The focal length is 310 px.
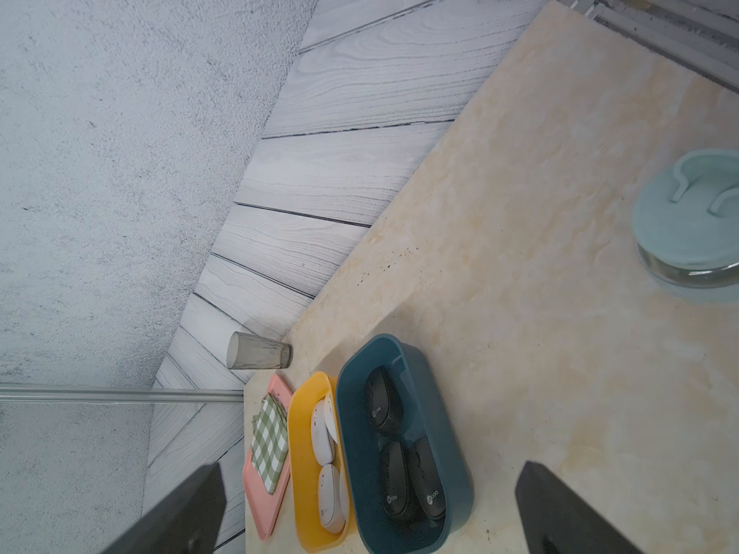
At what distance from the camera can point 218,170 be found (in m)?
0.546

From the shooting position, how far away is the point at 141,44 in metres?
0.422

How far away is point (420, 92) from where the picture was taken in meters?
0.476

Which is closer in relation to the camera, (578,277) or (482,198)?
(578,277)

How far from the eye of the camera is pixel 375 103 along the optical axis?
0.484m

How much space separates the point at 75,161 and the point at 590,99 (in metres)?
0.704

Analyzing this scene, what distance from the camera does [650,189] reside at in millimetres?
210

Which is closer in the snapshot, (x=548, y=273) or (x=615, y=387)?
(x=615, y=387)

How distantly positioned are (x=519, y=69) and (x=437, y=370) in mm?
402

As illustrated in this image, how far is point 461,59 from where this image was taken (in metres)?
0.452

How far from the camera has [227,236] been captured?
2.017 ft

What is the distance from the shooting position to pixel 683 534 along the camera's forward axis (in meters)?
0.223

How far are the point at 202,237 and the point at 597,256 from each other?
638 mm

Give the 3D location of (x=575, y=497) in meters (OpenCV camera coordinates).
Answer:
(0.051, 0.051, 0.074)

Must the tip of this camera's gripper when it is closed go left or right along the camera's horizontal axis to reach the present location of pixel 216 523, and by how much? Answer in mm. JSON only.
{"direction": "left", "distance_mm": 46}

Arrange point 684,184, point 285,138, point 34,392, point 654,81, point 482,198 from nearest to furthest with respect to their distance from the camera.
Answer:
1. point 684,184
2. point 654,81
3. point 482,198
4. point 285,138
5. point 34,392

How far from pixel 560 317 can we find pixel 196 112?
562mm

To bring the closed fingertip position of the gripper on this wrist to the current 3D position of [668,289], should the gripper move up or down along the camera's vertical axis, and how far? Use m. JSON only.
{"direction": "up", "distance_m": 0.045}

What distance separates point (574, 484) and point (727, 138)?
0.308 meters

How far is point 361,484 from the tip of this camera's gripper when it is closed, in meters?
0.380

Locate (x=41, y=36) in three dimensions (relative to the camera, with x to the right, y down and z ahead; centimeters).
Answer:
(-39.9, -27.3, 39.8)

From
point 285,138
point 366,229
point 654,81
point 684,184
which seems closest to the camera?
point 684,184

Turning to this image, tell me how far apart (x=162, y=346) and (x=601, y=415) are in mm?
889

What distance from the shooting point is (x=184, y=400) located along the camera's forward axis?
871mm

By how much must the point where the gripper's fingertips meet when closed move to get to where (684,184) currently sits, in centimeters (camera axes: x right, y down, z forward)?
(19.2, -10.8, 9.8)

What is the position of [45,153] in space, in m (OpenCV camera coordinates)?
(-0.472, -0.167, 0.467)
